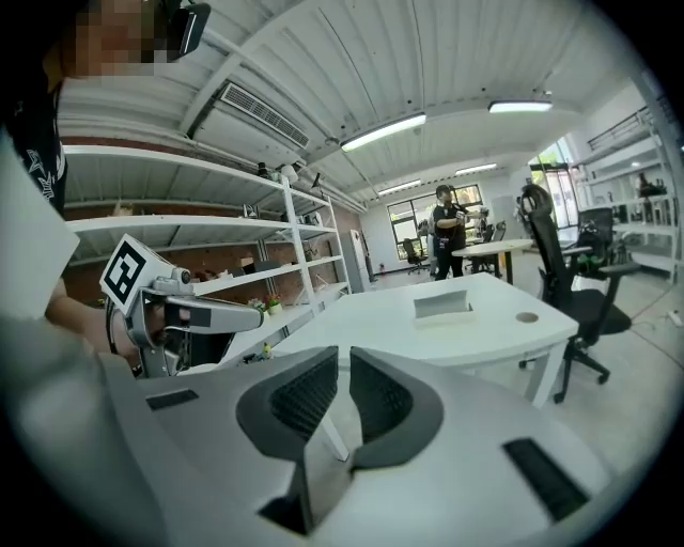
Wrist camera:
### What depth does the camera see the standing person at (446, 230) at?
195cm.

### Which of these is closer to the viewer: pixel (278, 282) or the white table at (374, 325)?
The white table at (374, 325).

### Which is nearer in depth, pixel (350, 188) or pixel (328, 122)?
Pixel (328, 122).

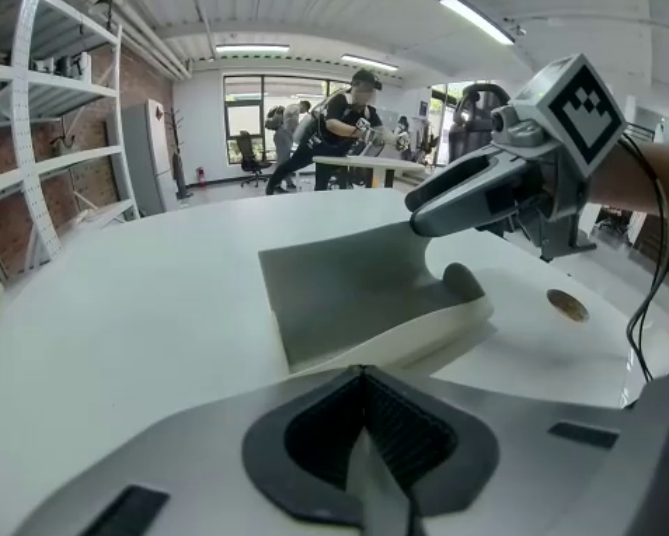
### What depth does the camera see pixel (183, 223) at?
36cm.

### Which of these is closer to the viewer: pixel (180, 331) or pixel (206, 281)?
Pixel (180, 331).

### Which is nearer in depth, pixel (183, 192) or pixel (392, 166)?
Pixel (392, 166).

